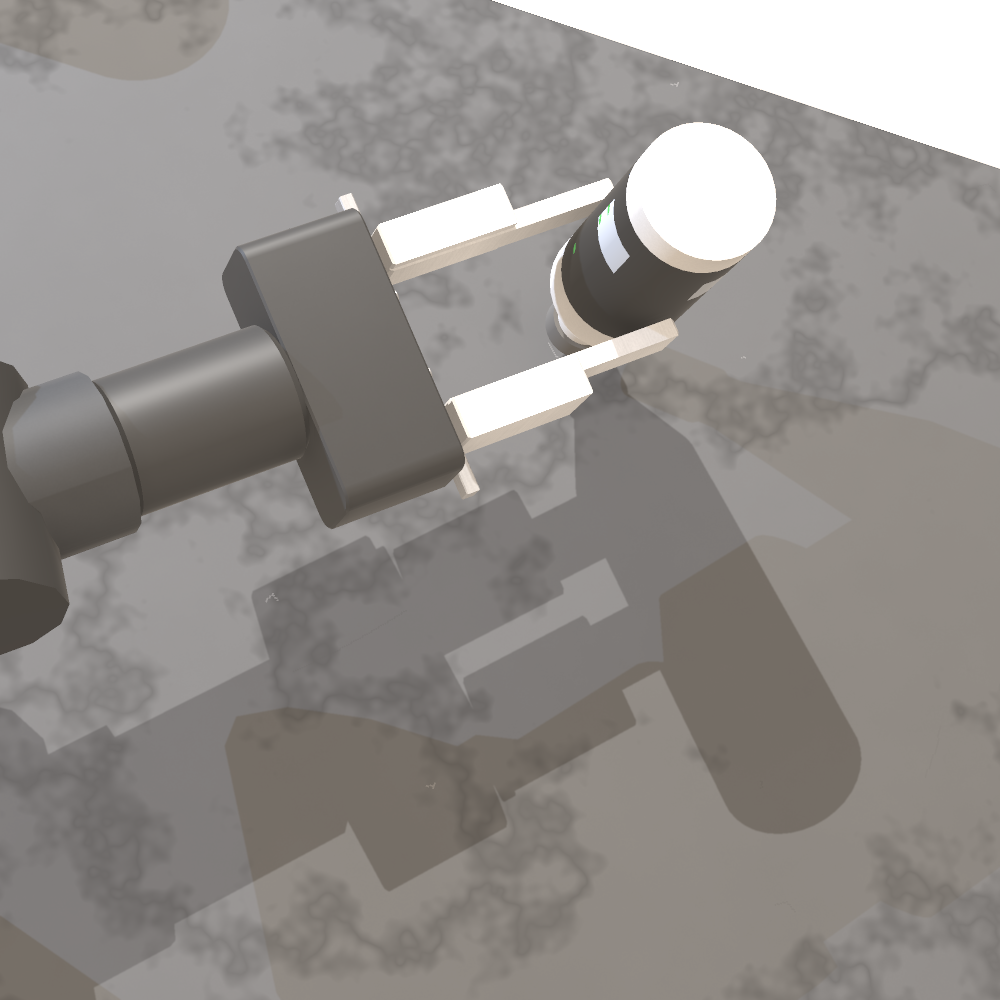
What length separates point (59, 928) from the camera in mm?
1056

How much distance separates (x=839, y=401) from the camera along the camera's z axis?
46.78 inches

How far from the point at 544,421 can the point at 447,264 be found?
7.6 centimetres

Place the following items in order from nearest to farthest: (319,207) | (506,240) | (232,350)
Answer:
(232,350), (506,240), (319,207)

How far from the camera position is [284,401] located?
1006mm

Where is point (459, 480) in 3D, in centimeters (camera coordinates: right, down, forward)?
(-1.6, -0.8, 104.2)

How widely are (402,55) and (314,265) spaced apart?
0.800ft

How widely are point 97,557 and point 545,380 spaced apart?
217 mm

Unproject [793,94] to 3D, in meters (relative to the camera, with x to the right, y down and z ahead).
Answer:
(0.256, -0.354, 2.276)

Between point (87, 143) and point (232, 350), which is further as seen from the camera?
point (87, 143)

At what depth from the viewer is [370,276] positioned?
40.60 inches

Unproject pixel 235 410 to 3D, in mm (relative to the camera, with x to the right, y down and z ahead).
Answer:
(-101, -34, 999)

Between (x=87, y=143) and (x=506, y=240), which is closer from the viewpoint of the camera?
(x=506, y=240)

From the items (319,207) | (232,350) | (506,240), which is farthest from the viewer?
(319,207)

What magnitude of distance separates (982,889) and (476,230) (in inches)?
13.79

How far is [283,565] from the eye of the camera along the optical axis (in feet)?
3.70

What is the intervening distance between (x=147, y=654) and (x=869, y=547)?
32.2 centimetres

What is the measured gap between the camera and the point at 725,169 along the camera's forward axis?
1013mm

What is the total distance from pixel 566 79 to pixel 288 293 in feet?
0.91

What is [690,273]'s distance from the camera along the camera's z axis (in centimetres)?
101.6

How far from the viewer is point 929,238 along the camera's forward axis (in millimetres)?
1228

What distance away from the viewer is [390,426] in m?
1.02
